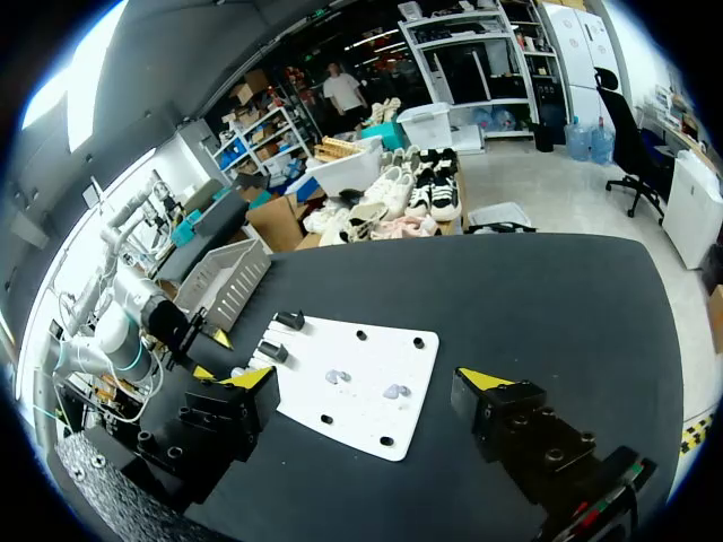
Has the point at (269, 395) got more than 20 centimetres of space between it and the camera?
Nope.
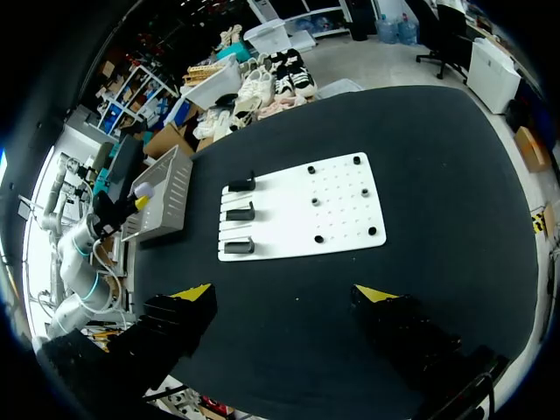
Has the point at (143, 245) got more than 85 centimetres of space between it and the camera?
Nope.
